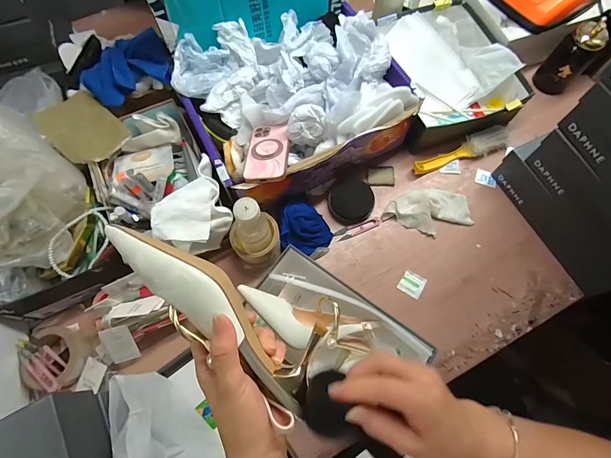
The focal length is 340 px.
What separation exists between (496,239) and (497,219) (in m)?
0.043

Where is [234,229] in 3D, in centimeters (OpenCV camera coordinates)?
(-12.5, 0.1, 59.8)

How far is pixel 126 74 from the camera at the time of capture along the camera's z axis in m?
0.647

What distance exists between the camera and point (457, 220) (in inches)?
27.36

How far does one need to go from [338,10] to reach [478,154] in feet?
1.372

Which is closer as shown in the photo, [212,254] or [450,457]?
[450,457]

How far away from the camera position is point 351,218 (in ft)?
2.303

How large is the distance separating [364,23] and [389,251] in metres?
0.423

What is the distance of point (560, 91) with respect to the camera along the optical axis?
30.75 inches

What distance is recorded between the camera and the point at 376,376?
27.8cm

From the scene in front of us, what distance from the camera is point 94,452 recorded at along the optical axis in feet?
1.466

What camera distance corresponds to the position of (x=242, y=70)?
2.070 feet

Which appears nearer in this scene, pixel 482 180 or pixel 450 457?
pixel 450 457

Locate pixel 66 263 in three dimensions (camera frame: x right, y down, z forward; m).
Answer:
(-0.409, 0.059, 0.587)

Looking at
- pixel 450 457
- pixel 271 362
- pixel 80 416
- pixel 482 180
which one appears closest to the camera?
pixel 450 457

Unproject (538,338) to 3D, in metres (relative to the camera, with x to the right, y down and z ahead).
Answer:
(0.721, 0.340, 1.063)

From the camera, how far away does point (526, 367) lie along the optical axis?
3.739 feet

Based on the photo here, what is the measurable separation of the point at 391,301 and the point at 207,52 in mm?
577

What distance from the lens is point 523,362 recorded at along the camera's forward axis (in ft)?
3.747

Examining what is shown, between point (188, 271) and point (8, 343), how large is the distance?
1.663 ft

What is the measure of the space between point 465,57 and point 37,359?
1.029 metres

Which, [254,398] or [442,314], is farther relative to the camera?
[442,314]

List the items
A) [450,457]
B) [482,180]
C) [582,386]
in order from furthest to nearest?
1. [582,386]
2. [482,180]
3. [450,457]
